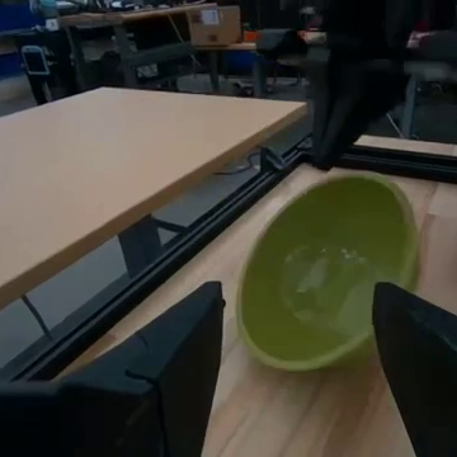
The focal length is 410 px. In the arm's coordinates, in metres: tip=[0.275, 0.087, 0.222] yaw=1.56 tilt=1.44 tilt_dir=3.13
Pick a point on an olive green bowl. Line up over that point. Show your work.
Olive green bowl: at (324, 272)
Spot straight below the gripper: below the picture
Offset right in the picture ≈ 0.037 m
Offset up in the picture ≈ 0.253 m
Picture right, in the arm's axes = (cos(yaw), sin(yaw)) = (cos(1.56), sin(1.56)) = (0.011, 1.000)
Picture up, in the arm's axes = (-sin(yaw), cos(yaw)) = (-1.000, 0.011)
Move = offset right · picture right + offset up · picture up = 0.037 · (0.011, 1.000) + 0.253 · (-1.000, 0.011) = (-0.253, 0.040) m
New position = tip + move = (0.275, 0.087) + (-0.253, 0.040) = (0.022, 0.127) m
Distance to move = √((-0.253)² + 0.040²) = 0.256 m
Lined up to begin with (within 0.02 m)? 0.256 ≥ 0.02, so no
